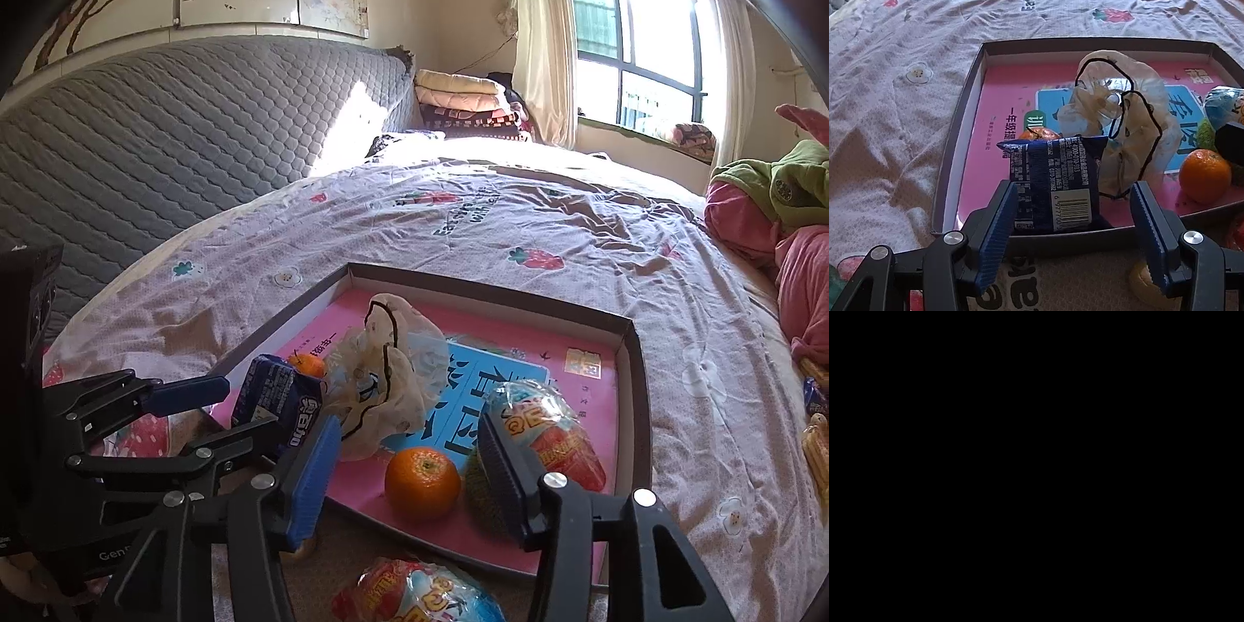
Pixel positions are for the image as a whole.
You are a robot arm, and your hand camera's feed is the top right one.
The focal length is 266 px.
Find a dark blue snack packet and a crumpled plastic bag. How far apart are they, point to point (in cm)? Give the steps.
Dark blue snack packet: pixel (1057, 184), depth ≈ 14.4 cm
Crumpled plastic bag: pixel (1124, 124), depth ≈ 18.0 cm
Difference across the image ≈ 5.4 cm
Depth difference = 18.0 - 14.4 = 3.6 cm
Total distance = √(difference across the image² + depth difference²) = √(5.4² + 3.6²) = 6.5 cm
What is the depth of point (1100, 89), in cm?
18.4
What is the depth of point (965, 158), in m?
0.196
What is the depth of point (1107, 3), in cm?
45.8
